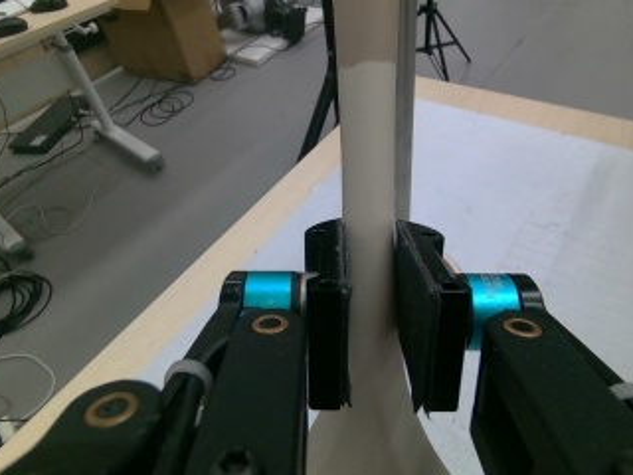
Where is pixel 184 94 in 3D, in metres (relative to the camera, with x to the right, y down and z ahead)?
(-0.653, -0.713, 2.147)

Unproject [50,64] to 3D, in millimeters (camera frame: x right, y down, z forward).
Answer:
(-1008, -657, 1644)

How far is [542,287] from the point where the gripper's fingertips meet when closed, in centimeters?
40.5

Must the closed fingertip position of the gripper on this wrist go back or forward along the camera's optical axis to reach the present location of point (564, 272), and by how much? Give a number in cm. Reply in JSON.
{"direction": "forward", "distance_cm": 34.2}

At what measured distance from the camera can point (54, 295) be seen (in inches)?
54.78

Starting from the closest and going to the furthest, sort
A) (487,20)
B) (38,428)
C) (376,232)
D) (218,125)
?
1. (376,232)
2. (38,428)
3. (218,125)
4. (487,20)

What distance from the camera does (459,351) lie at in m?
0.075

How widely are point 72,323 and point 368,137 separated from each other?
1.459 m

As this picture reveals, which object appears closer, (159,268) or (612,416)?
(612,416)

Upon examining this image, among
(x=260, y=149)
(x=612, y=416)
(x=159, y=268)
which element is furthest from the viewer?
(x=260, y=149)

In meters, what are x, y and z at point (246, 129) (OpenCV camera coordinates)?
(-0.302, -0.466, 1.863)

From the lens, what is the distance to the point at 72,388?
0.452 m

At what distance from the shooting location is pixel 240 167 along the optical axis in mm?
1696

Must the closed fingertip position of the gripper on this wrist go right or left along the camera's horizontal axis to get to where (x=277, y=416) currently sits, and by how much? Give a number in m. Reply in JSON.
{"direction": "left", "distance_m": 0.017}

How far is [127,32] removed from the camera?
2166 mm

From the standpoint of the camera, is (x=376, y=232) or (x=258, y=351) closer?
(x=258, y=351)

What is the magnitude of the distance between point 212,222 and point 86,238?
1.527ft

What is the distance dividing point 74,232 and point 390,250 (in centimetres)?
172.9

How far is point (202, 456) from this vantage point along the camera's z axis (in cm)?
4.6

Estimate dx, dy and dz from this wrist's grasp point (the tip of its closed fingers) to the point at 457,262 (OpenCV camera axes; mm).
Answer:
(148, 21, 370)

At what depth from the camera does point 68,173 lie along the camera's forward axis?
5.997 ft

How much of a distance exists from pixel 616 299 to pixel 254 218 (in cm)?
42.6

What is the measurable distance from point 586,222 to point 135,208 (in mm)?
1505

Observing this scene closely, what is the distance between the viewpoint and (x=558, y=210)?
1.684 feet

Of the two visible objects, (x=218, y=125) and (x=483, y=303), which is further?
(x=218, y=125)

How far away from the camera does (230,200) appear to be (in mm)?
1577

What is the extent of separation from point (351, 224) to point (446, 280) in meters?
0.030
